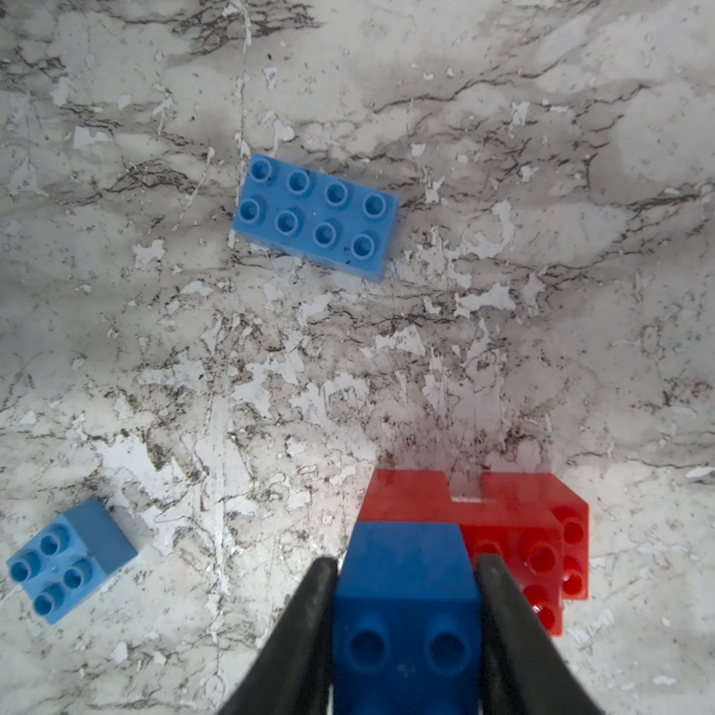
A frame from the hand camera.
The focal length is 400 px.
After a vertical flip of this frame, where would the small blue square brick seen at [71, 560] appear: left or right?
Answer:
left
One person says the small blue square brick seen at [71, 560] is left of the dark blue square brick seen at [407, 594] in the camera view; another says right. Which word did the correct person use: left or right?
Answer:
left
